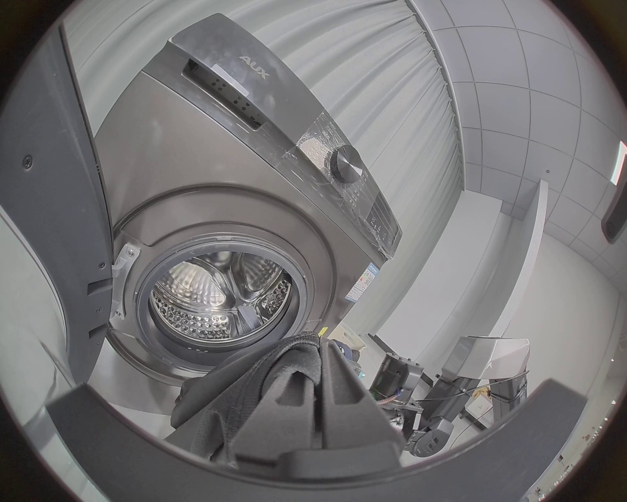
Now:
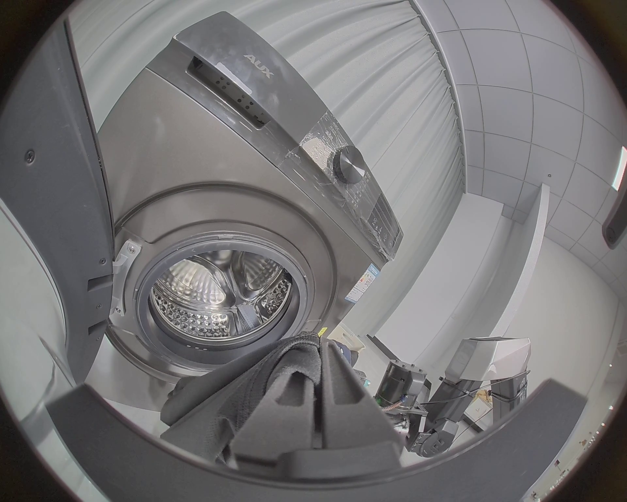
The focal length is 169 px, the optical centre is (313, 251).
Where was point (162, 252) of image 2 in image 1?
[161, 255]
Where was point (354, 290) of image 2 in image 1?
[353, 289]
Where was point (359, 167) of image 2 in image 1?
[356, 166]
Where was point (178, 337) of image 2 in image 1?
[178, 339]
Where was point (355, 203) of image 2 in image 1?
[353, 202]
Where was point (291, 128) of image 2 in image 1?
[287, 129]
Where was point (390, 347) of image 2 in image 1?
[390, 345]
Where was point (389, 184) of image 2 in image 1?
[387, 183]
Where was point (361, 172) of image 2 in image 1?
[359, 171]
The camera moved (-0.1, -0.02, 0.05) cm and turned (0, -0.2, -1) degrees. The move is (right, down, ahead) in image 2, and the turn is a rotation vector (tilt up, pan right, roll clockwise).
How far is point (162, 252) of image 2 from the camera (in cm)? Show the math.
In image 1: (161, 255)
Lens distortion: too large to triangulate
Estimated depth ≈ 17.7 cm
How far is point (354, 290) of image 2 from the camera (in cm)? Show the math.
In image 1: (353, 289)
Lens distortion: small
With the camera's turn undone = (353, 289) rotated by (0, 0.2, 1) degrees = (353, 290)
Parallax in x = 353 − 354 = -1 px, too small to triangulate
Estimated depth ≈ 42.3 cm
